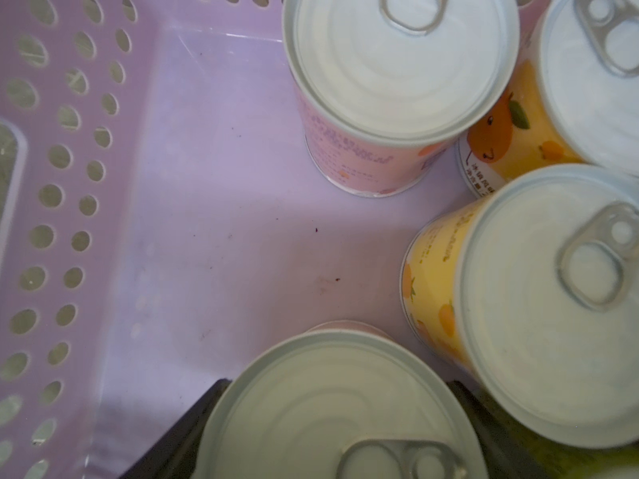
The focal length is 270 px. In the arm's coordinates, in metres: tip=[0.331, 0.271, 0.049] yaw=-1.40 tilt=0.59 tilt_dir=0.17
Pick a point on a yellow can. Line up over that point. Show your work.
Yellow can: pixel (580, 306)
Spot straight below the gripper: (334, 358)
Gap right in the picture ≈ 0.072 m
Gap up in the picture ≈ 0.031 m
Picture right, in the arm's axes = (cos(yaw), sin(yaw)) = (cos(-1.40), sin(-1.40)) = (0.170, -0.985)
Picture up, in the arm's axes = (-sin(yaw), cos(yaw)) = (0.985, 0.170)
Move = gap right × picture right + gap up × picture up = 0.072 × (0.170, -0.985) + 0.031 × (0.985, 0.170) = (0.043, -0.066) m
New position = tip + move = (0.331, 0.271) + (0.043, -0.066) = (0.374, 0.205) m
Distance to move = √(0.043² + (-0.066)²) = 0.079 m
Lined up already (within 0.02 m)? 0.079 ≥ 0.02, so no
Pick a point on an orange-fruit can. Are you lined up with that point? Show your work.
Orange-fruit can: pixel (627, 103)
Spot straight below the gripper: (334, 358)
Gap right in the picture ≈ 0.092 m
Gap up in the picture ≈ 0.091 m
Picture right, in the arm's axes = (cos(yaw), sin(yaw)) = (cos(-1.40), sin(-1.40)) = (0.170, -0.985)
Picture up, in the arm's axes = (-sin(yaw), cos(yaw)) = (0.985, 0.170)
Move = gap right × picture right + gap up × picture up = 0.092 × (0.170, -0.985) + 0.091 × (0.985, 0.170) = (0.105, -0.075) m
New position = tip + move = (0.331, 0.271) + (0.105, -0.075) = (0.436, 0.196) m
Distance to move = √(0.105² + (-0.075)²) = 0.129 m
Lined up (within 0.02 m)? 0.129 ≥ 0.02, so no
